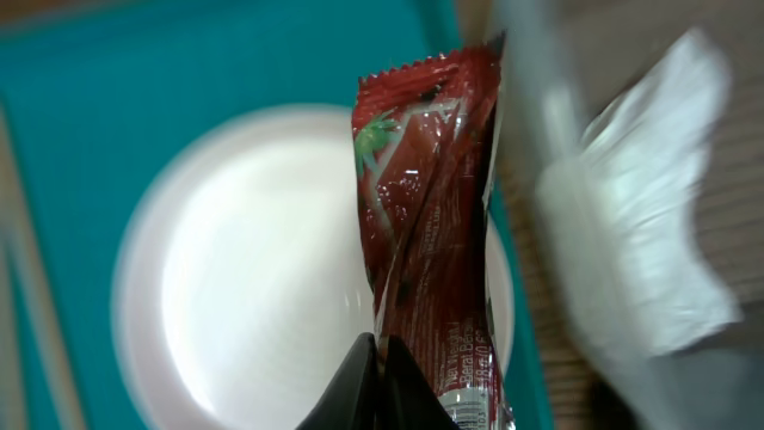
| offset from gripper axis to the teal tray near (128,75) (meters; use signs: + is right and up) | (-0.120, 0.055) |
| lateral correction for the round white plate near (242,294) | left |
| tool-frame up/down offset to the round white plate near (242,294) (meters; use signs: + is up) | -0.034 |
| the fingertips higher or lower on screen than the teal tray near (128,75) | lower |
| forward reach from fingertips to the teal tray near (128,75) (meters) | 0.121 |
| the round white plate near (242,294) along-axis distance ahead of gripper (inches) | 2.8 |
